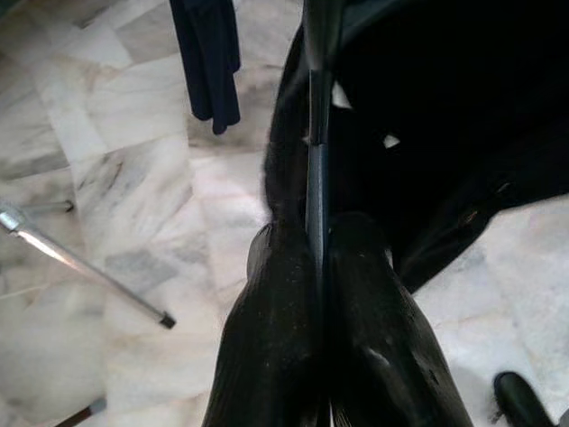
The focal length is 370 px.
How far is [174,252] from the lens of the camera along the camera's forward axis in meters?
0.868

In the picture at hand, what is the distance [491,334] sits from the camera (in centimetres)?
71.1

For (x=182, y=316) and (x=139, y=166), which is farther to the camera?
(x=139, y=166)

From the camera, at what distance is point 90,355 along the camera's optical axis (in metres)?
0.812

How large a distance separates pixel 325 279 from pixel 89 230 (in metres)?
0.983

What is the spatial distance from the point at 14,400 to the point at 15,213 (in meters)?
0.476

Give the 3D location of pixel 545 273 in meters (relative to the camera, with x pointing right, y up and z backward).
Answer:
(0.539, -0.123, -0.741)

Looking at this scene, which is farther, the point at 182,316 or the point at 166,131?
the point at 166,131

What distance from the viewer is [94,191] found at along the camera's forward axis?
958mm

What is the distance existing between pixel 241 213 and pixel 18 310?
57.7 centimetres

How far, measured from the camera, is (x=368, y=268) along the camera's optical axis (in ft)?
0.213

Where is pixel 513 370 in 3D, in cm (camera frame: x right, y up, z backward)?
(43.0, -29.5, -67.4)

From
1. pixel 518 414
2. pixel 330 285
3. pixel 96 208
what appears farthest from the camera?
pixel 96 208

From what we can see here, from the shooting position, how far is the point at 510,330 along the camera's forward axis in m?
0.708

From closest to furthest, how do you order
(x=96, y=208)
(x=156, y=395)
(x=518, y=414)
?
(x=518, y=414)
(x=156, y=395)
(x=96, y=208)

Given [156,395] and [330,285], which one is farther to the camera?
[156,395]

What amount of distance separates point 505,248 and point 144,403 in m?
0.835

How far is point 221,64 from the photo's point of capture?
25.82 inches

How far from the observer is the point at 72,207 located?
950mm

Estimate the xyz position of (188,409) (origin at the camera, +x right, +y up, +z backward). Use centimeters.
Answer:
(-19.9, -40.4, -74.9)

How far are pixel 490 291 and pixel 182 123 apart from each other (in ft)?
2.810

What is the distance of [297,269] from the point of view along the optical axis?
6.7 cm

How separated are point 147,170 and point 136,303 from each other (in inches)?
14.44
